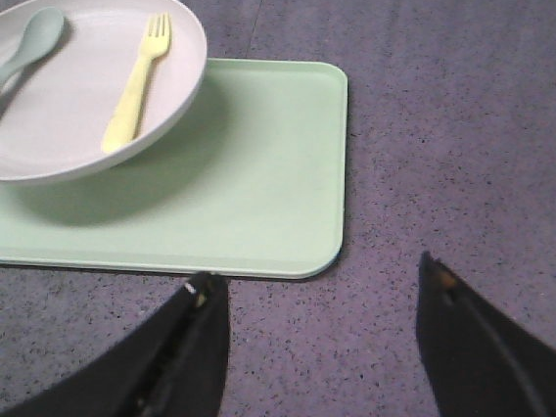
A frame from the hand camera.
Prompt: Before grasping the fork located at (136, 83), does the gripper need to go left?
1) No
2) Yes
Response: 2

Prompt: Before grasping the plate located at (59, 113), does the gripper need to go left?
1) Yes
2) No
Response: 1

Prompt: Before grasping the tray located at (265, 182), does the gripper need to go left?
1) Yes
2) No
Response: 1

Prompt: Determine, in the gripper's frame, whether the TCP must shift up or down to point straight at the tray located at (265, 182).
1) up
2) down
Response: 2

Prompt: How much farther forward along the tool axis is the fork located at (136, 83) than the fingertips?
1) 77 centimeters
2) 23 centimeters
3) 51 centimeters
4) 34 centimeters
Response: 4

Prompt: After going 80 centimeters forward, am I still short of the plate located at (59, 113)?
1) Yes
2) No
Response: 2

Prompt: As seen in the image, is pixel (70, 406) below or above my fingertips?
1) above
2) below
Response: 2

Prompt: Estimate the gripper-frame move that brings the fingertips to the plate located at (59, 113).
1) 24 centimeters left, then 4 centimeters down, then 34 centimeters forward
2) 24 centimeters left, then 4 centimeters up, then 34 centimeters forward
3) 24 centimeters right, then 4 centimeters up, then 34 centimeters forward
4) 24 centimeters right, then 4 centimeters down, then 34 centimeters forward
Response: 1

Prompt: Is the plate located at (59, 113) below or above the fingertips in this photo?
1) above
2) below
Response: 1

